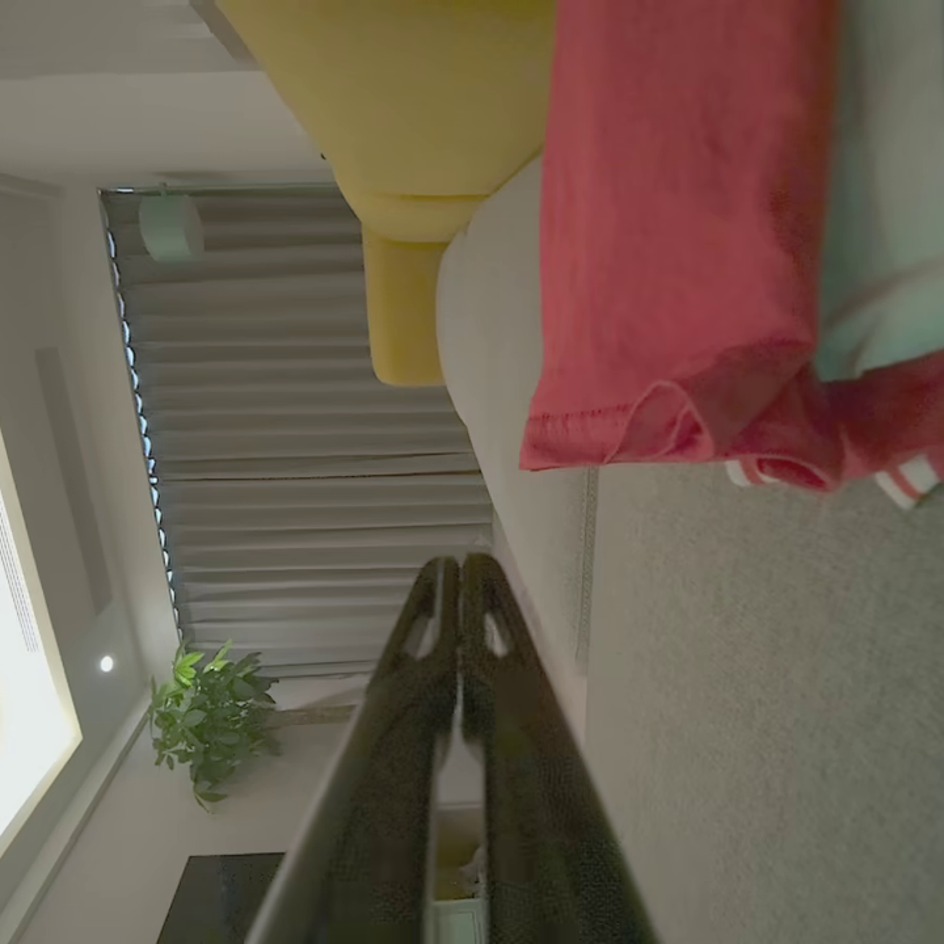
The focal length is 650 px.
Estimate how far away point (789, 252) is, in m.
0.119
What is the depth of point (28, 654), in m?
3.010
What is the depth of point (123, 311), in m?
3.489
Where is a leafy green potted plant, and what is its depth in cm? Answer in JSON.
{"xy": [211, 706], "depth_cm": 338.6}
